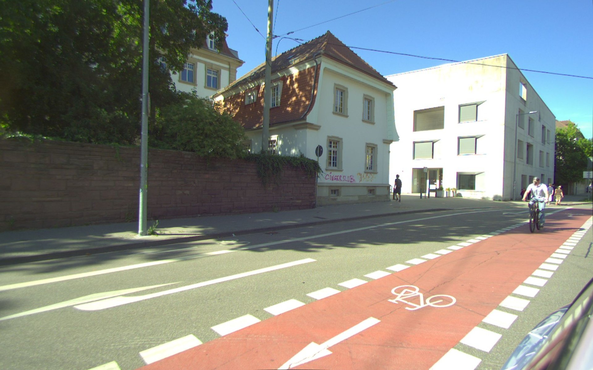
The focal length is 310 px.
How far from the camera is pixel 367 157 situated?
20.3m

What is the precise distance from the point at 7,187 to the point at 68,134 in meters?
2.36

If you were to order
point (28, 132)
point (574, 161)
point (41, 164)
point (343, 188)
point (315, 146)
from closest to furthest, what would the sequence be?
point (41, 164)
point (28, 132)
point (315, 146)
point (343, 188)
point (574, 161)

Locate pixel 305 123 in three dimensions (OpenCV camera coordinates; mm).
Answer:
(697, -2996, 16403)

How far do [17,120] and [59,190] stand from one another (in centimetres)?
651

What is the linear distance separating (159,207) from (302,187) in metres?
6.85

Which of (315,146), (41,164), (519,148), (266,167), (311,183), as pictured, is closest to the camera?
(41,164)

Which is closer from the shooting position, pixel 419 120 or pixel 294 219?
pixel 294 219

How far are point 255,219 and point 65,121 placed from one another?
311 inches

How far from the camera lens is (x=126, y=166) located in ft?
32.0

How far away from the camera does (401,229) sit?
1016cm

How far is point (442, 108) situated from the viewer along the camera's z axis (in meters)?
35.2

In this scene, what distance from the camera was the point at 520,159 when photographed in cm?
3259

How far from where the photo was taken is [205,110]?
11248 mm

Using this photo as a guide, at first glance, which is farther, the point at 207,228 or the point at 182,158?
the point at 182,158

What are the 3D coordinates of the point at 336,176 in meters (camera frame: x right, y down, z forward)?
(2.61, -0.31, 18.23)

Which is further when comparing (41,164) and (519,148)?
(519,148)

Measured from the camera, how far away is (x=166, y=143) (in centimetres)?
1144

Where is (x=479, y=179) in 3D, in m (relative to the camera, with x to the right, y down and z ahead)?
(19.05, -0.14, 31.17)

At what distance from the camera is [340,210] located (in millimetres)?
15042

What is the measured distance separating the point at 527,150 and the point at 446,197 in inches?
603

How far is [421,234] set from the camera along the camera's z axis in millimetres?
9283

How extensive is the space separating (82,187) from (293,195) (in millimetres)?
8469
